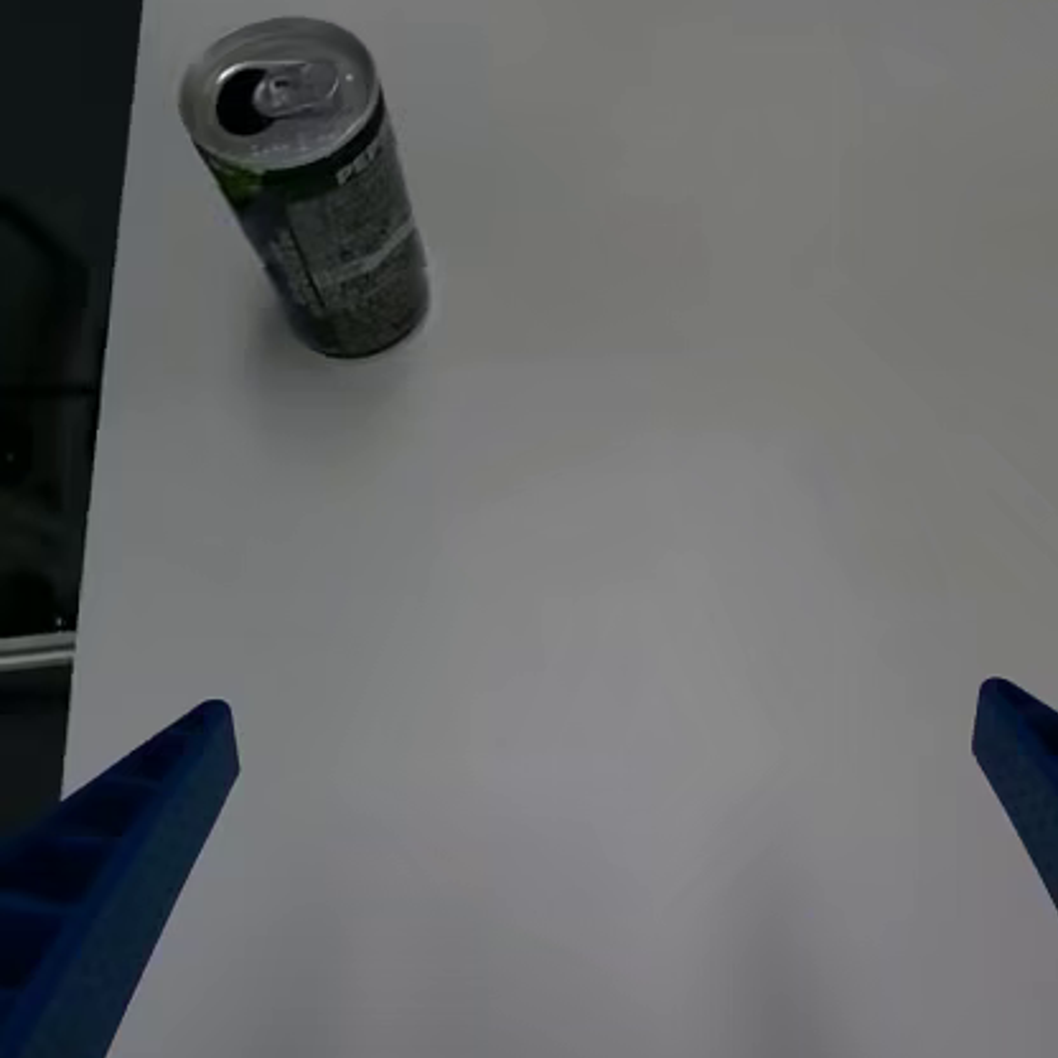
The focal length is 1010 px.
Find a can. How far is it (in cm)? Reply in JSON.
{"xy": [303, 138], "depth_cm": 25.5}
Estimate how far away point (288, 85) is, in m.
0.261
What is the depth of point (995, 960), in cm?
26.7
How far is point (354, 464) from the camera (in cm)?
32.2
